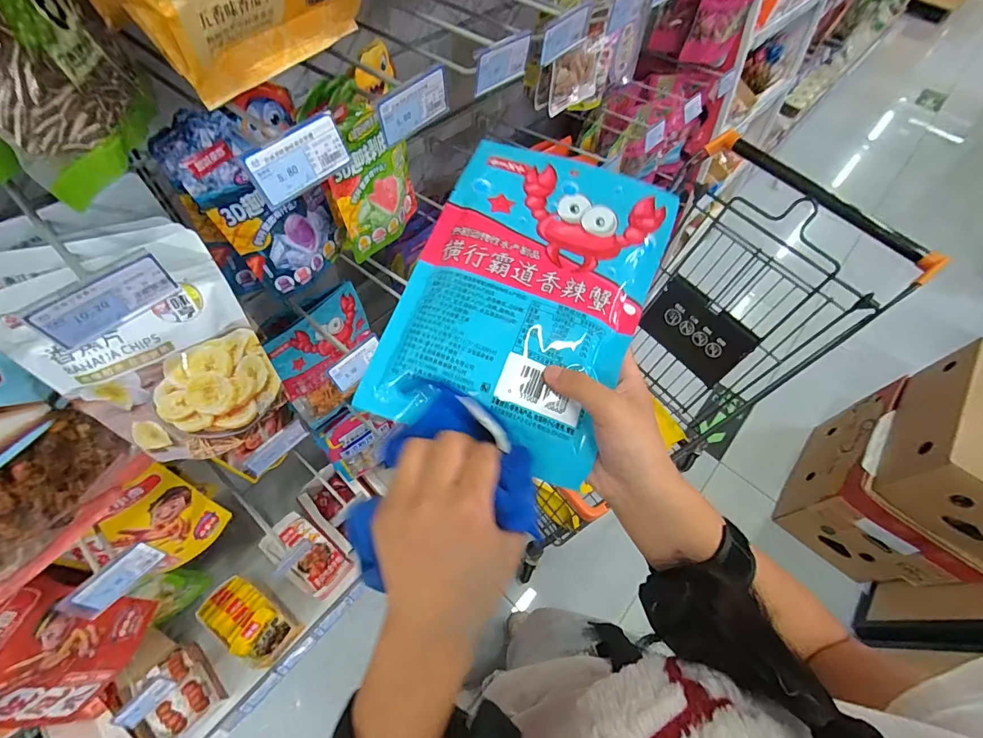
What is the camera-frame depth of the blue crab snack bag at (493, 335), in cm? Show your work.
Opposite edges: (653, 185), (538, 479)
Real size across the line of sight ≈ 24.3 cm
Apparent size = √((653 - 538)² + (479 - 185)²) = 316 px
Focal length ≈ 430 px
Depth = focal length · real size / apparent size = 430 · 24.3 / 316 = 33.1 cm
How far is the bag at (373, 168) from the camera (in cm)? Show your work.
Opposite edges: (335, 76), (395, 241)
Real size across the line of sight ≈ 20.5 cm
Apparent size = √((395 - 335)² + (241 - 76)²) = 176 px
Depth = focal length · real size / apparent size = 430 · 20.5 / 176 = 50.1 cm
